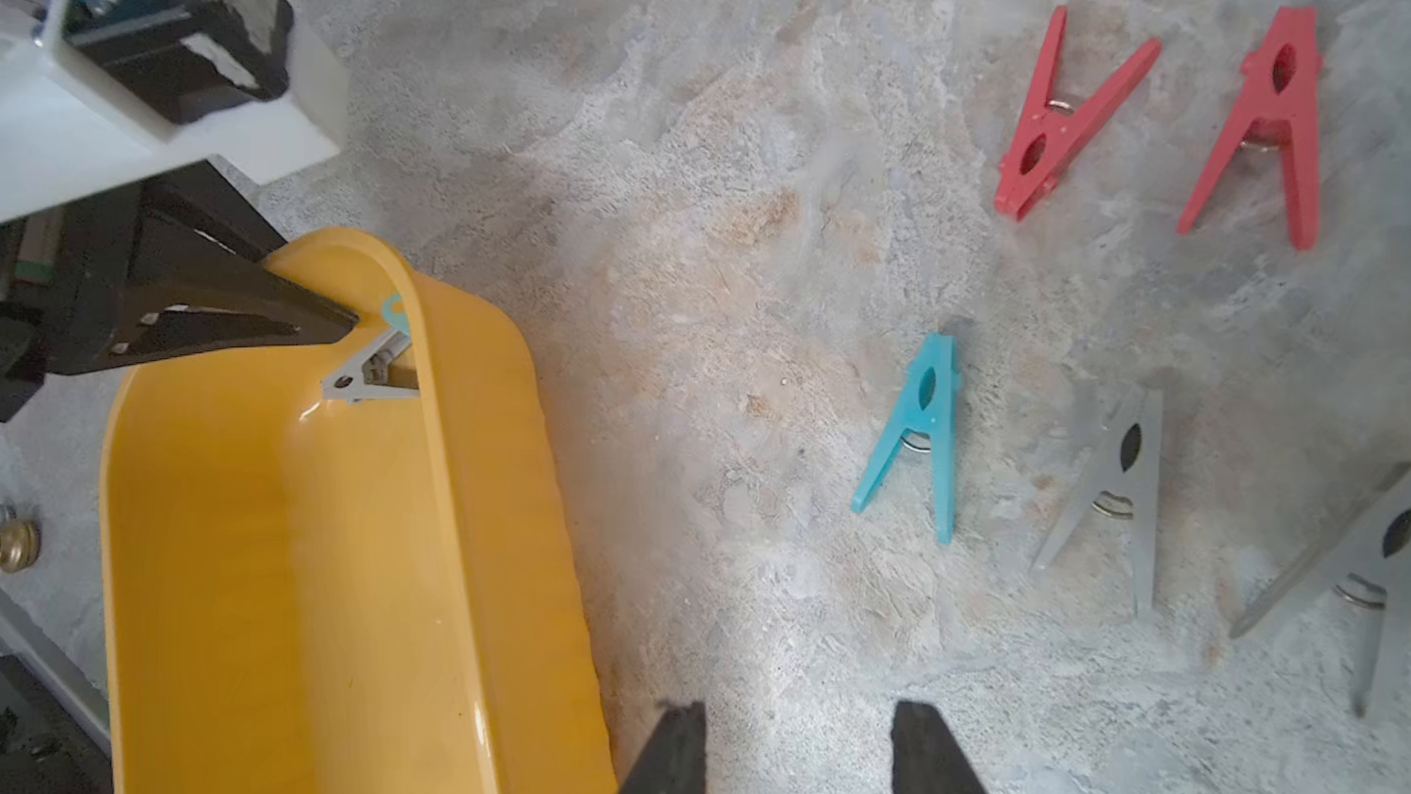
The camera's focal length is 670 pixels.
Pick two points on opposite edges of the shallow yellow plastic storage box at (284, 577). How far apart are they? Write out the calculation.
Actual size ≈ 16.9 cm
Edges: (105, 587), (572, 562)
Size in pixels = sqrt((572 - 105)^2 + (587 - 562)^2) = 468 px
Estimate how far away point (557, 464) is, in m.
0.259
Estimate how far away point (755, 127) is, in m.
0.238
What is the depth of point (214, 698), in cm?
24.9
